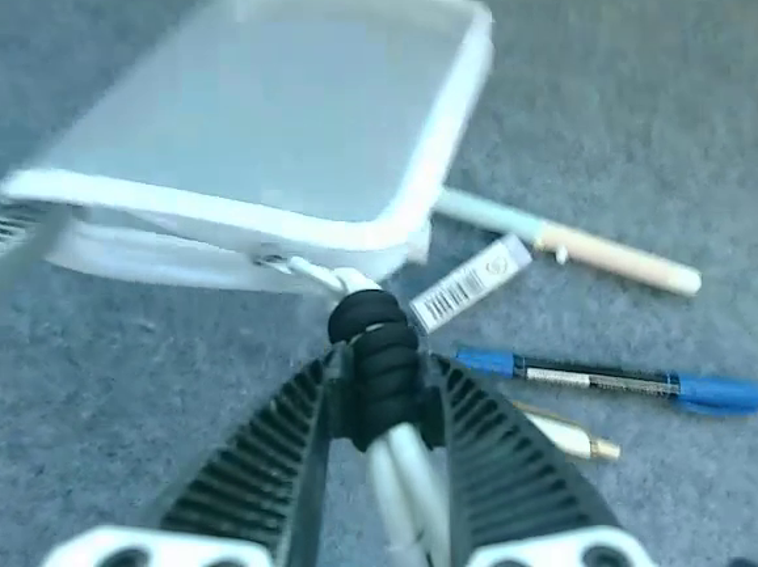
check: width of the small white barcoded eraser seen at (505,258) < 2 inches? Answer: yes
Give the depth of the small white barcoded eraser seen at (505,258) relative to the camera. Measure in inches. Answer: About 10.8 inches.
